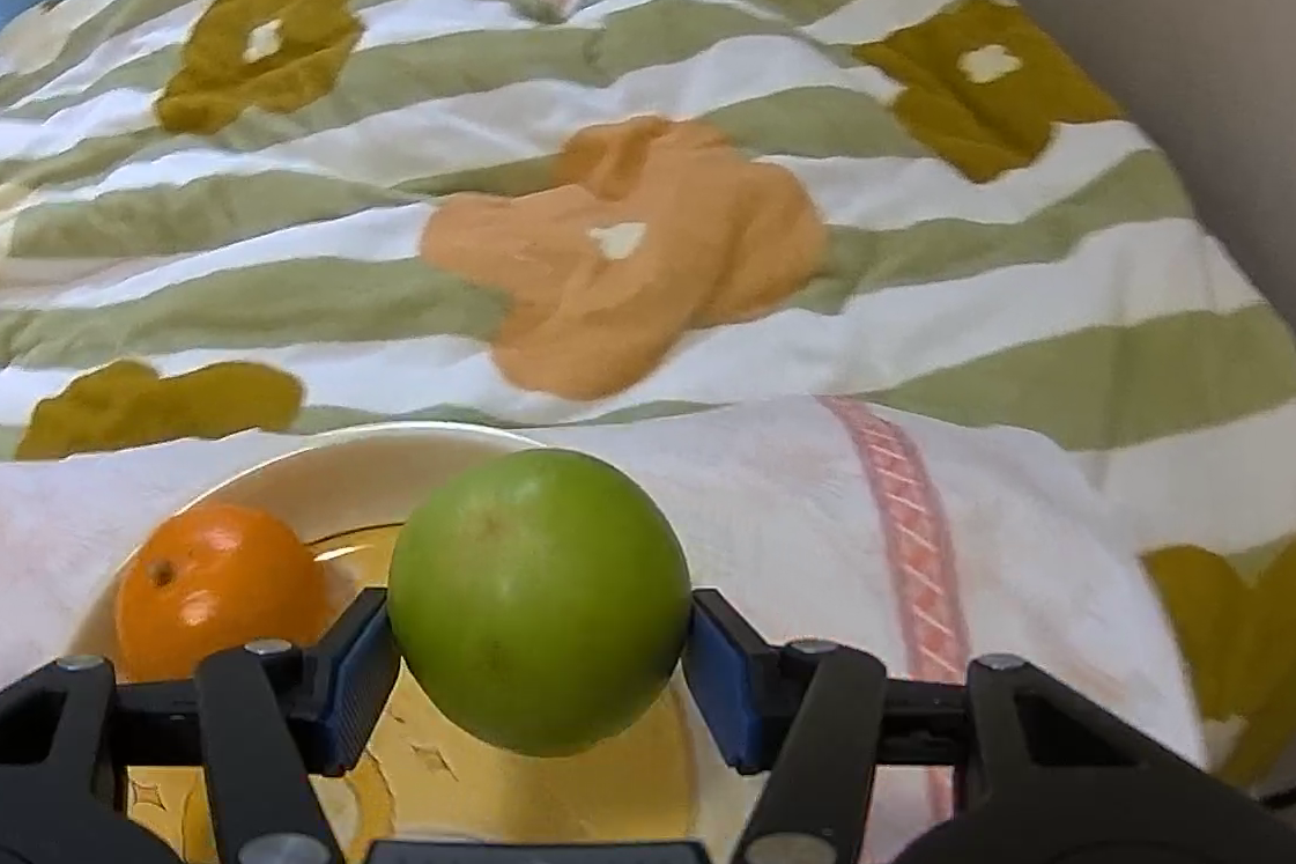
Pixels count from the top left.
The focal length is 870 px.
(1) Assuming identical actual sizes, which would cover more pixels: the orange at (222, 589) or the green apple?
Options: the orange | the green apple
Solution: the green apple
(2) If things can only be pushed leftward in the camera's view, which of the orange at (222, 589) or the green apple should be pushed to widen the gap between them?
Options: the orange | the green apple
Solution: the orange
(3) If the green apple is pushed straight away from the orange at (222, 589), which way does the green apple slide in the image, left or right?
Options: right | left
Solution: right
